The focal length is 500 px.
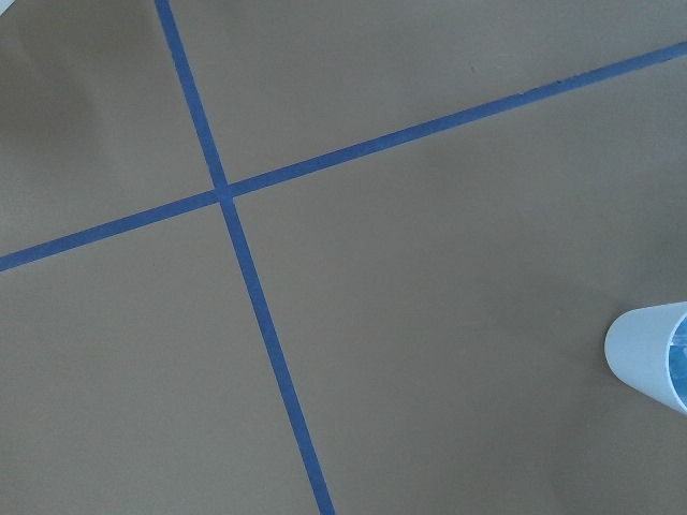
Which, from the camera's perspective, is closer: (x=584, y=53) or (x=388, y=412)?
(x=388, y=412)

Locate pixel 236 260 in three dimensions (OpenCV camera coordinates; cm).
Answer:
(-7.7, 0.0, 35.6)

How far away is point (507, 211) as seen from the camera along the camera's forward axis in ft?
1.21

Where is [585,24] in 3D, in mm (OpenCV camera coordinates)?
(185, -181, 380)

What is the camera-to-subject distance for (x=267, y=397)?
35.1cm

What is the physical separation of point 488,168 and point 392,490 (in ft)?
0.79

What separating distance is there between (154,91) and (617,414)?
410 millimetres

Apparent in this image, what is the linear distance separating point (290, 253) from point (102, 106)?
171mm

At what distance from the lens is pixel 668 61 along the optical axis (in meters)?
0.38

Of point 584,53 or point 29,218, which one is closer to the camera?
point 29,218

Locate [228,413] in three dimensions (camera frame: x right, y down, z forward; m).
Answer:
(-0.081, 0.107, 0.349)

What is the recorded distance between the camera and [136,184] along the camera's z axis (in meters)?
0.36

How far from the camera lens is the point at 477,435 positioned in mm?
356

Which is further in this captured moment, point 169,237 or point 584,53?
point 584,53

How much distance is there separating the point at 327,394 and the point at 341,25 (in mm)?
270

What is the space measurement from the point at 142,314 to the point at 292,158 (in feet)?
0.50

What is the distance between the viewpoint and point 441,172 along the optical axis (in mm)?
367

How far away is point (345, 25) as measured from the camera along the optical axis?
371 mm

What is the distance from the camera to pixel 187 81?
36.2 cm

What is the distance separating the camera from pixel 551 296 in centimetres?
36.5

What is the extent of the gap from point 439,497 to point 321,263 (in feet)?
0.61
